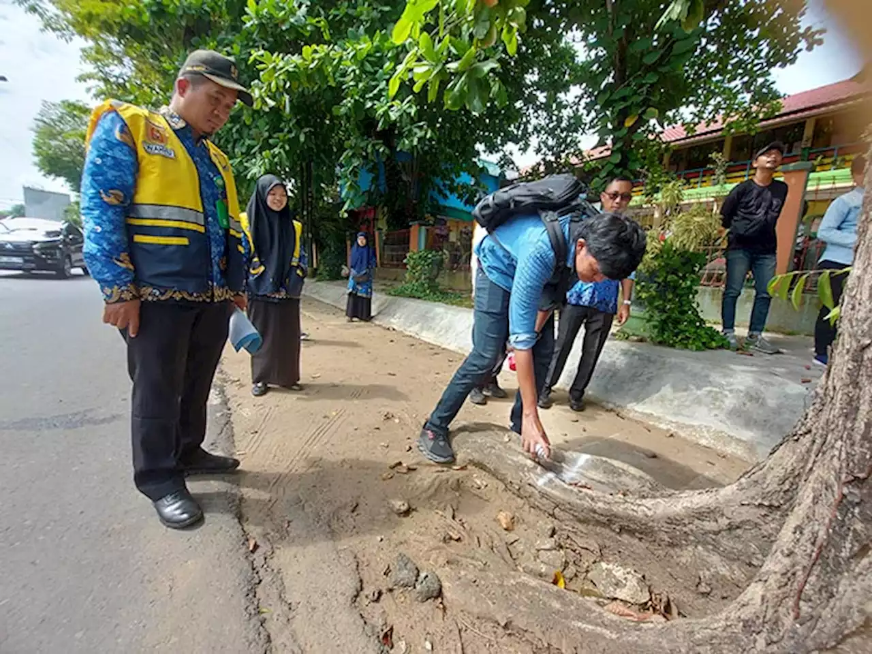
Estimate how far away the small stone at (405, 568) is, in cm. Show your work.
Opposite edges: (403, 554), (403, 588)
Real size ≈ 12.8 cm
Size in pixels = 588 − 554 = 34 px
Focal length ≈ 440 px
Distance from the camera = focal length × real size ÷ size in pixels = 440 × 12.8 ÷ 34 = 165.6 cm
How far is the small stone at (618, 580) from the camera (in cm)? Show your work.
Opposite edges: (587, 575), (649, 590)
Real size ≈ 24.7 cm
Size in pixels = √((649 − 587)² + (590 − 575)²) = 64 px
Distance from the camera = focal length × real size ÷ size in pixels = 440 × 24.7 ÷ 64 = 169.8 cm
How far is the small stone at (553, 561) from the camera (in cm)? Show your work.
Opposite edges: (537, 560), (566, 560)
Real size ≈ 12.2 cm
Size in pixels = 566 − 537 = 29 px
Distance from the camera = focal length × real size ÷ size in pixels = 440 × 12.2 ÷ 29 = 185.1 cm
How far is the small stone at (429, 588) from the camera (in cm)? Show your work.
Opposite edges: (427, 572), (427, 600)
Real size ≈ 10.2 cm
Size in pixels = 600 − 572 = 28 px
Distance from the camera = focal length × real size ÷ size in pixels = 440 × 10.2 ÷ 28 = 160.3 cm
